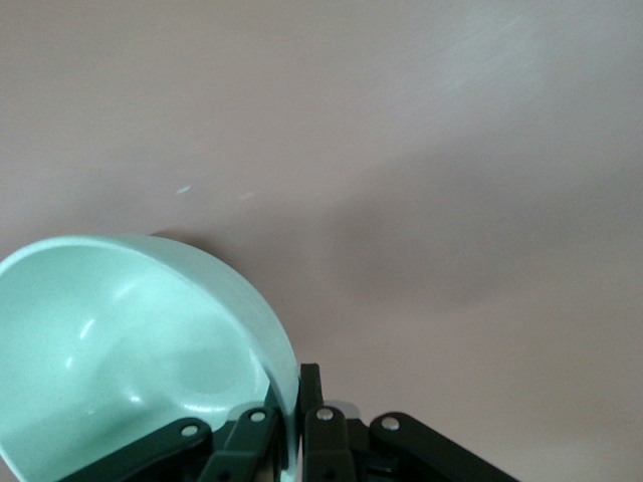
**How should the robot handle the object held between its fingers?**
Grip the rim firmly but gently, and keep it steady while moving it.

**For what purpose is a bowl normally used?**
Holding or serving food

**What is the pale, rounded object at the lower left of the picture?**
A bowl

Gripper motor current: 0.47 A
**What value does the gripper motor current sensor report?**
0.47 A

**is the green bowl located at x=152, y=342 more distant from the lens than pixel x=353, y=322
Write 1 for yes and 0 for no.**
0

